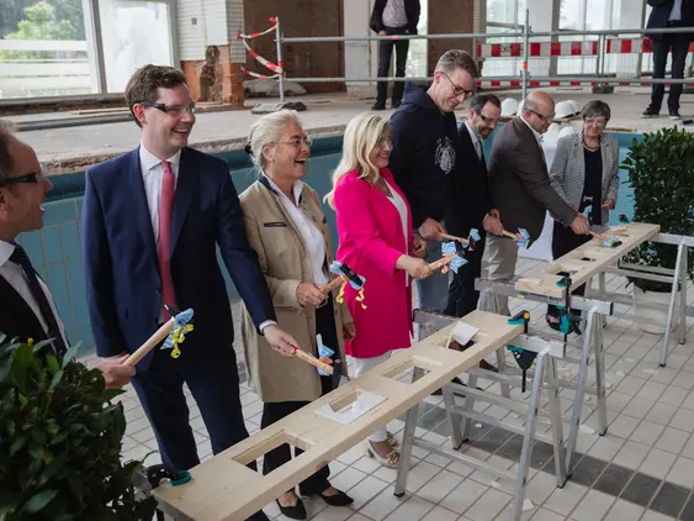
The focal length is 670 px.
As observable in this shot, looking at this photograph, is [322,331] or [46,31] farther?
[46,31]

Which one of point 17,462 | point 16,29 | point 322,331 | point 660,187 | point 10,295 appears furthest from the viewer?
point 16,29

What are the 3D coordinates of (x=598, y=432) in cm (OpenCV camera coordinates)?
(128, 87, 335)

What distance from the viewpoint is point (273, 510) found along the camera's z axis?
9.21 ft

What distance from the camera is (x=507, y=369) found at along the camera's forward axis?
335 centimetres

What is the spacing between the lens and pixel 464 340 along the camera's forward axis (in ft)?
8.33

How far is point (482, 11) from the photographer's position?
12653mm

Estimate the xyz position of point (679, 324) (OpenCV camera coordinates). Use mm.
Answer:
(2253, 430, 4441)

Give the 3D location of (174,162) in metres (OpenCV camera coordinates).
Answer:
(-0.57, -0.33, 2.24)

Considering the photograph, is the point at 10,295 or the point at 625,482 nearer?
the point at 10,295

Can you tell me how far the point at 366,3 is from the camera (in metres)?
9.43

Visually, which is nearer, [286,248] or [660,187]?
[286,248]

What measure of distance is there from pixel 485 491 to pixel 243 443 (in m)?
1.46

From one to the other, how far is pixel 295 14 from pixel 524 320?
9.73 meters

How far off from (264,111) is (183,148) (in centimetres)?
584

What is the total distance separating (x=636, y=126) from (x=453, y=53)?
3.38m

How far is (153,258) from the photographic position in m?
2.18

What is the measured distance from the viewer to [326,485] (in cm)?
283

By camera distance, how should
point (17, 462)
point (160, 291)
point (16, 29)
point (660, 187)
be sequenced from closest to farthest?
point (17, 462) → point (160, 291) → point (660, 187) → point (16, 29)

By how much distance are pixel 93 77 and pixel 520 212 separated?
6.65 m

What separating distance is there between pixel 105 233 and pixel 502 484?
200 centimetres

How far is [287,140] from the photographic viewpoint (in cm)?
246

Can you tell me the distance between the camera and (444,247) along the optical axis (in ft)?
8.87
